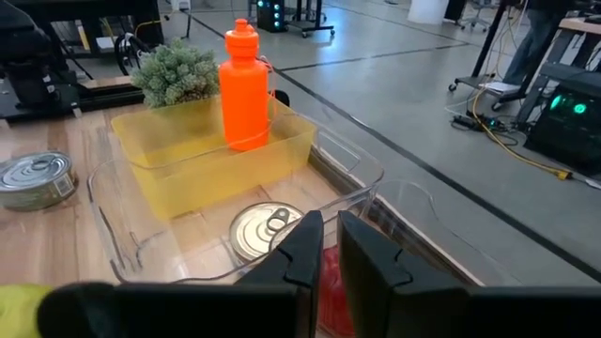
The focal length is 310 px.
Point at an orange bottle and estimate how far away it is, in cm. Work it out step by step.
Position in the image: (242, 70)
Edge pixels: (221, 85), (267, 83)
Size in the image = sqrt((267 - 221)^2 + (85 - 83)^2) = 46 px
True size: about 6.9 cm
Depth = focal length * true size / size in the image = 310 * 6.9 / 46 = 46.5 cm
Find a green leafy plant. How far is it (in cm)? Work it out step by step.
Position in the image: (176, 78)
Edge pixels: (131, 80), (216, 63)
Size in the image = sqrt((216 - 131)^2 + (80 - 63)^2) = 87 px
True size: about 13.5 cm
Depth = focal length * true size / size in the image = 310 * 13.5 / 87 = 48.1 cm
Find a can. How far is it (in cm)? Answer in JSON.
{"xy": [38, 178], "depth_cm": 37.8}
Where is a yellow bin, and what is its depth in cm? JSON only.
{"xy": [192, 173], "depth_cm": 36.3}
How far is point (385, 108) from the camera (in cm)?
278.0
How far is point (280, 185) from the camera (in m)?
0.449
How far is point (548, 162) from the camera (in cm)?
217.8
